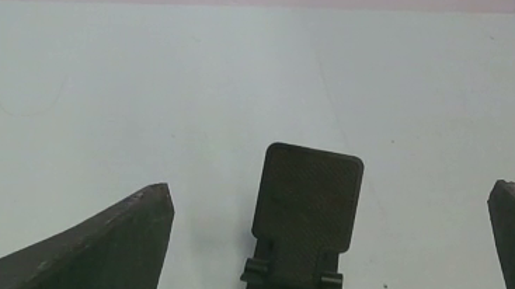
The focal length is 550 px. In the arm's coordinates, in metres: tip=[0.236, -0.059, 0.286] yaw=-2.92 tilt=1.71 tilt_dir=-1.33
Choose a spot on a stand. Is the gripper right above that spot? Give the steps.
Stand: pixel (309, 190)
Spot straight below the gripper: below the image
Gap right in the image ≈ 0.009 m
Gap up in the image ≈ 0.152 m
Image right, in the arm's axes = (cos(yaw), sin(yaw)) = (cos(-2.92), sin(-2.92)) = (-0.976, -0.220)
Image up, in the arm's axes = (-sin(yaw), cos(yaw)) = (0.220, -0.976)
Move = gap right × image right + gap up × image up = 0.009 × (-0.976, -0.220) + 0.152 × (0.220, -0.976) = (0.025, -0.150) m
New position = tip + move = (0.236, -0.059) + (0.025, -0.150) = (0.261, -0.209) m
Distance to move = √(0.025² + (-0.150)²) = 0.152 m
Lined up (within 0.02 m)? 0.152 ≥ 0.02, so no
